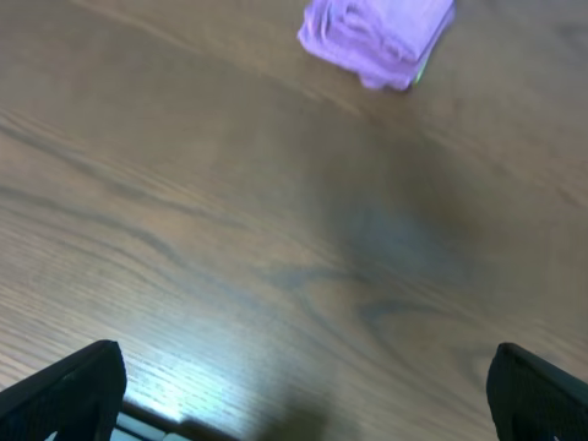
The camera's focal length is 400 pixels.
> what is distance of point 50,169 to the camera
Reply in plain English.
Maybe 44.4 cm.
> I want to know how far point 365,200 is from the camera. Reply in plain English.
That's 44.9 cm.
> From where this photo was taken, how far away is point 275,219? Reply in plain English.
43.8 cm.
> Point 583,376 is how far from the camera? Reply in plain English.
Close to 40.5 cm.
